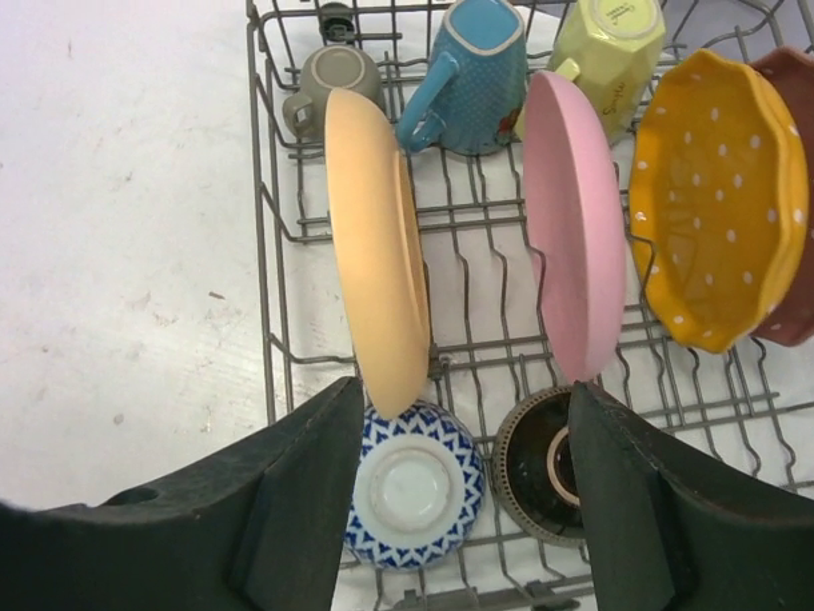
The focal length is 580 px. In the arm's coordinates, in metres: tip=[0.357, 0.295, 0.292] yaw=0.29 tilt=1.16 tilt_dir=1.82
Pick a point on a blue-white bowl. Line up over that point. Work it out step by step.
Blue-white bowl: pixel (419, 480)
Going straight down, the gripper lands at: (435, 448)
Gap right in the picture ~ -0.010 m
Gap up in the picture ~ -0.020 m
Picture right, in the arm's axes = (cos(yaw), sin(yaw)) = (cos(0.29), sin(0.29)) = (0.958, 0.286)
Picture up, in the arm's axes = (-sin(yaw), cos(yaw)) = (-0.286, 0.958)
Move = gap right * picture right + gap up * picture up = -0.010 * (0.958, 0.286) + (-0.020) * (-0.286, 0.958) = (-0.004, -0.022) m
New position = tip + move = (0.357, 0.295) + (-0.004, -0.022) = (0.353, 0.273) m
Length of the move = sqrt((-0.004)**2 + (-0.022)**2) = 0.022 m
Lined up to begin with (within 0.02 m)? 0.022 >= 0.02, so no
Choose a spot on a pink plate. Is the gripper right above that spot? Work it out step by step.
Pink plate: pixel (573, 200)
Going straight down, the gripper lands at: (435, 448)
Gap right in the picture ~ 0.062 m
Gap up in the picture ~ 0.114 m
Picture right, in the arm's axes = (cos(yaw), sin(yaw)) = (cos(0.29), sin(0.29)) = (0.958, 0.286)
Picture up, in the arm's axes = (-sin(yaw), cos(yaw)) = (-0.286, 0.958)
Move = gap right * picture right + gap up * picture up = 0.062 * (0.958, 0.286) + 0.114 * (-0.286, 0.958) = (0.027, 0.127) m
New position = tip + move = (0.357, 0.295) + (0.027, 0.127) = (0.384, 0.422) m
Length of the move = sqrt(0.027**2 + 0.127**2) = 0.130 m
Lined up (within 0.02 m)? 0.130 >= 0.02, so no
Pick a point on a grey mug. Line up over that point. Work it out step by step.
Grey mug: pixel (340, 67)
Going straight down, the gripper lands at: (435, 448)
Gap right in the picture ~ -0.077 m
Gap up in the picture ~ 0.279 m
Picture right, in the arm's axes = (cos(yaw), sin(yaw)) = (cos(0.29), sin(0.29)) = (0.958, 0.286)
Picture up, in the arm's axes = (-sin(yaw), cos(yaw)) = (-0.286, 0.958)
Move = gap right * picture right + gap up * picture up = -0.077 * (0.958, 0.286) + 0.279 * (-0.286, 0.958) = (-0.154, 0.245) m
New position = tip + move = (0.357, 0.295) + (-0.154, 0.245) = (0.203, 0.540) m
Length of the move = sqrt((-0.154)**2 + 0.245**2) = 0.289 m
Lined up to begin with (within 0.02 m)? 0.289 >= 0.02, so no
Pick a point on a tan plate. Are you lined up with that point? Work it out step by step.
Tan plate: pixel (368, 174)
Going straight down, the gripper lands at: (435, 448)
Gap right in the picture ~ -0.038 m
Gap up in the picture ~ 0.120 m
Picture right, in the arm's axes = (cos(yaw), sin(yaw)) = (cos(0.29), sin(0.29)) = (0.958, 0.286)
Picture up, in the arm's axes = (-sin(yaw), cos(yaw)) = (-0.286, 0.958)
Move = gap right * picture right + gap up * picture up = -0.038 * (0.958, 0.286) + 0.120 * (-0.286, 0.958) = (-0.071, 0.104) m
New position = tip + move = (0.357, 0.295) + (-0.071, 0.104) = (0.286, 0.399) m
Length of the move = sqrt((-0.071)**2 + 0.104**2) = 0.126 m
Lined up (within 0.02 m)? 0.126 >= 0.02, so no
